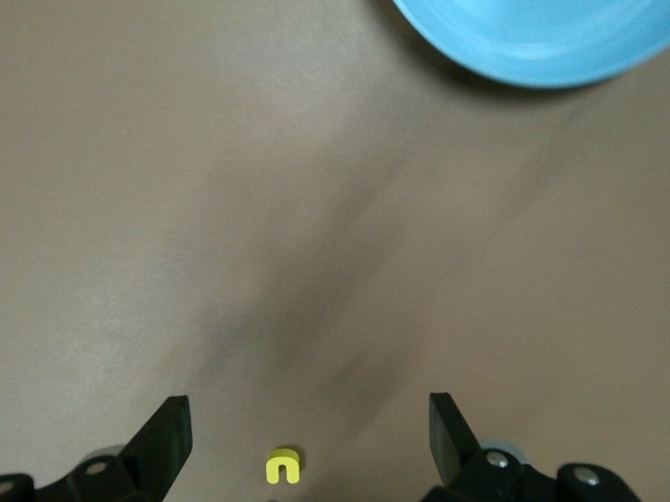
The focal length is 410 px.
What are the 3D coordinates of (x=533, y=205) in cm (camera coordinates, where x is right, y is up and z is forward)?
(11.8, 2.9, 24.3)

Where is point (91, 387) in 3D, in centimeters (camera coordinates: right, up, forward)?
(-16.5, -9.1, 27.0)

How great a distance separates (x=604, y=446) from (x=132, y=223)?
365mm

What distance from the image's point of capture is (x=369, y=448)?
293 millimetres

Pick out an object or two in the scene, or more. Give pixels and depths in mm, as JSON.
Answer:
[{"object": "blue plate", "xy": [544, 42], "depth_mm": 208}]

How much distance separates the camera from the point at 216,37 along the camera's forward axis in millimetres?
210

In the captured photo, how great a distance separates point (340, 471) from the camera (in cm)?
29.8

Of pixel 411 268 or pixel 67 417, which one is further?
pixel 67 417

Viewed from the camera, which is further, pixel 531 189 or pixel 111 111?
pixel 531 189

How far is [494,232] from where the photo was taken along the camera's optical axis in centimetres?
24.7

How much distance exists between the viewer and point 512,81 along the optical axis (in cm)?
19.6

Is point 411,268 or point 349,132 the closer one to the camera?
point 349,132

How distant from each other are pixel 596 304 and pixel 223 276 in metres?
0.24

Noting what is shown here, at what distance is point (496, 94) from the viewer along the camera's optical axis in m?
0.22

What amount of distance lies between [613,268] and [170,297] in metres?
0.28

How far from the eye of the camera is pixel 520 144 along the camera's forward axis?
0.759 ft

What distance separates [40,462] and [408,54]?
365 mm

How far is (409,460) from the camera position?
29.7cm
